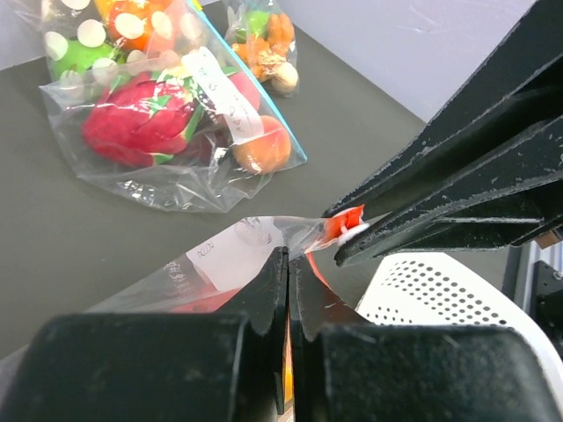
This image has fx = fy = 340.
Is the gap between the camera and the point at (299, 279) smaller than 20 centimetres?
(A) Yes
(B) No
(A) Yes
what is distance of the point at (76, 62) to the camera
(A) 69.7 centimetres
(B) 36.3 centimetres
(B) 36.3 centimetres
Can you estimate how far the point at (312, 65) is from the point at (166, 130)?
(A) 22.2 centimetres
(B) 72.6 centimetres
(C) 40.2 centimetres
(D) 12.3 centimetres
(C) 40.2 centimetres
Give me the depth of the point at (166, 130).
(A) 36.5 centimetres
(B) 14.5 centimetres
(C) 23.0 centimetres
(A) 36.5 centimetres
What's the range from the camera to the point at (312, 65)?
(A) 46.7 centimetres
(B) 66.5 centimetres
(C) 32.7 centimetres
(B) 66.5 centimetres
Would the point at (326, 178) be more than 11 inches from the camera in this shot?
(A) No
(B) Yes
(B) Yes
